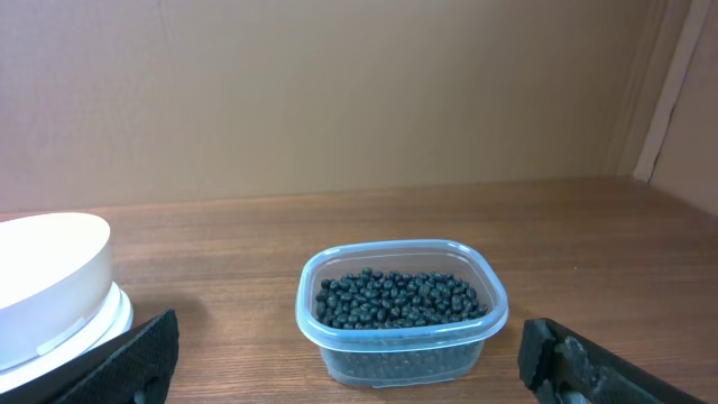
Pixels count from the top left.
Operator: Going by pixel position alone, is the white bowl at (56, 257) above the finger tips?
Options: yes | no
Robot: yes
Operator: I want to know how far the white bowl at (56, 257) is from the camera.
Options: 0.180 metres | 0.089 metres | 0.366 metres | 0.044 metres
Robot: 0.366 metres
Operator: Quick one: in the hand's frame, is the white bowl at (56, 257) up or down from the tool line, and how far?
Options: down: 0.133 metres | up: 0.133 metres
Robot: down: 0.133 metres
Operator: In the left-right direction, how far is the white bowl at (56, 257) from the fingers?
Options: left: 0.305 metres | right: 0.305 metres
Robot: left: 0.305 metres
